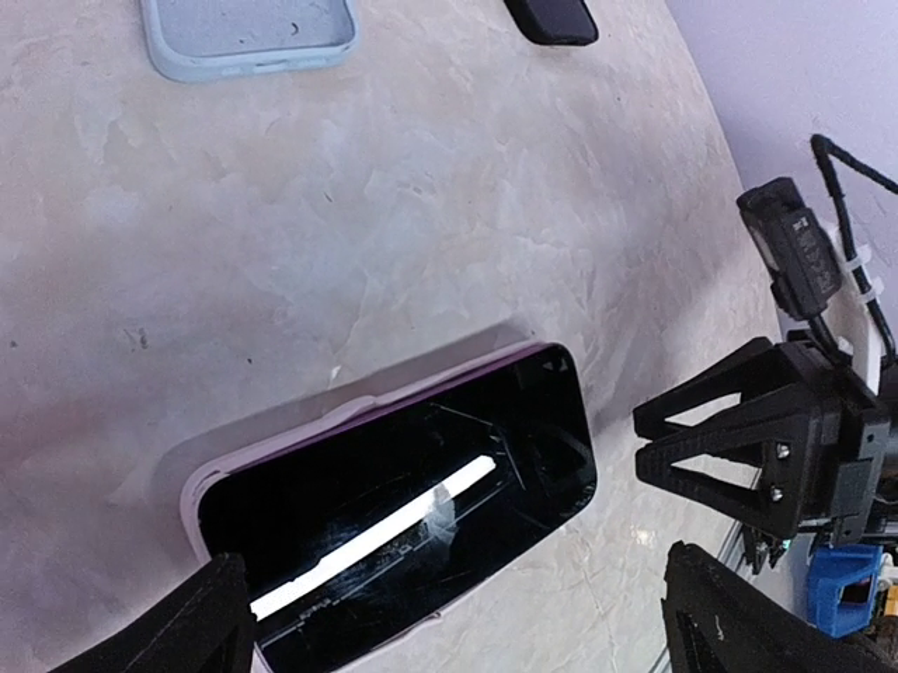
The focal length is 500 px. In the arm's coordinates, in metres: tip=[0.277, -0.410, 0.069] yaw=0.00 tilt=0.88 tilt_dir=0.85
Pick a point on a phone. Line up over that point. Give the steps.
Phone: pixel (375, 522)
Spot straight below the gripper: (349, 539)
Offset right in the picture ~ 0.008 m
Offset up in the picture ~ 0.004 m
Picture right, in the arm's axes = (cos(yaw), sin(yaw)) = (cos(0.00), sin(0.00)) = (1.000, 0.000)
Picture up, in the arm's axes = (-sin(yaw), cos(yaw)) = (0.000, 1.000)
Move = offset right * picture right + offset up * picture up = 0.008 * (1.000, 0.000) + 0.004 * (0.000, 1.000) = (0.008, 0.004) m
Goal = tip + move = (0.277, -0.410) + (0.008, 0.004) = (0.285, -0.406) m
Distance to move = sqrt(0.008**2 + 0.004**2) = 0.009 m
Lined up to begin with (within 0.02 m)? 0.009 < 0.02, so yes
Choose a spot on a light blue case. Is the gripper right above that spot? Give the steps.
Light blue case: pixel (201, 41)
Spot straight below the gripper: (349, 539)
Offset right in the picture ~ -0.057 m
Offset up in the picture ~ 0.151 m
Picture right, in the arm's axes = (cos(yaw), sin(yaw)) = (cos(0.00), sin(0.00)) = (1.000, 0.000)
Picture up, in the arm's axes = (-sin(yaw), cos(yaw)) = (0.000, 1.000)
Move = offset right * picture right + offset up * picture up = -0.057 * (1.000, 0.000) + 0.151 * (0.000, 1.000) = (-0.057, 0.151) m
Goal = tip + move = (0.277, -0.410) + (-0.057, 0.151) = (0.220, -0.259) m
Distance to move = sqrt((-0.057)**2 + 0.151**2) = 0.161 m
Lined up (within 0.02 m)? 0.161 >= 0.02, so no
